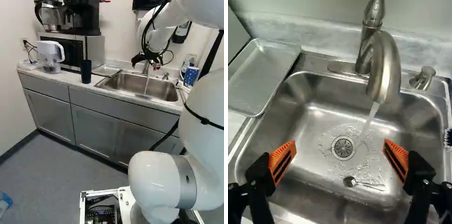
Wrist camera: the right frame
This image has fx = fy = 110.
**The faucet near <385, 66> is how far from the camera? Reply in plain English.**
Looks like 16.3 cm.

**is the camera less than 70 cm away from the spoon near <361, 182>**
yes

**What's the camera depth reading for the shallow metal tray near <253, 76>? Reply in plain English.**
It's roughly 41.9 cm from the lens.

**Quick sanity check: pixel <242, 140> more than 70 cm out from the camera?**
no

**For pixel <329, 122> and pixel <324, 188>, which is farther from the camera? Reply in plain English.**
Pixel <329, 122> is the farther one.

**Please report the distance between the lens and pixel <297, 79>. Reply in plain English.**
About 43.6 cm.

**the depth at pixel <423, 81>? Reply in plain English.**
It's 36.2 cm away.

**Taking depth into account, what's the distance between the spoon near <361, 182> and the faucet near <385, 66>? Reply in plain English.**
It's about 45.4 cm.

